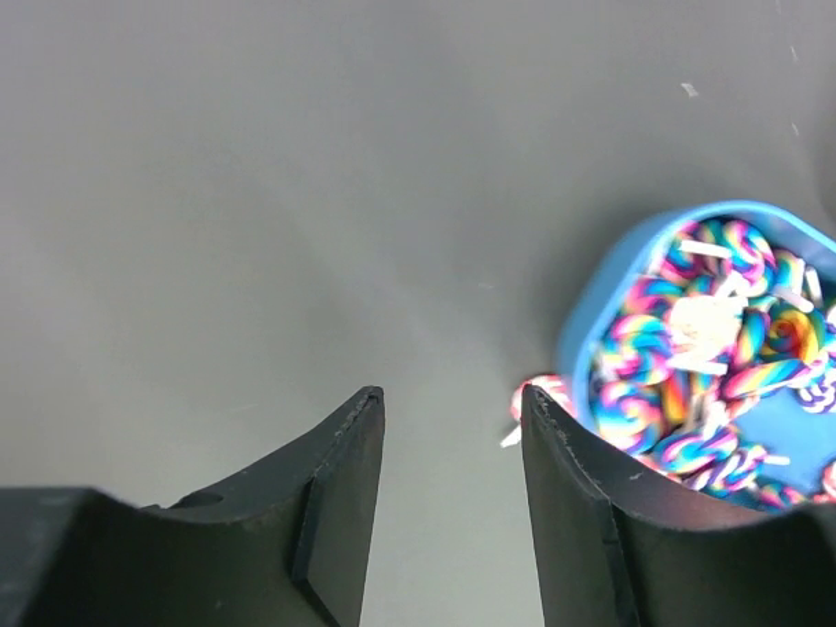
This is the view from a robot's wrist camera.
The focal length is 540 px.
Q: How far forward is the light-blue tray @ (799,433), measured from the fingertips along where the gripper points in cm? Tell me briefly.
A: Still 3 centimetres.
Q: Which way is the light-blue tray from the fingertips, left or right, and how far in cm? Reply in plain English.
A: 15 centimetres to the right to line up with the light-blue tray.
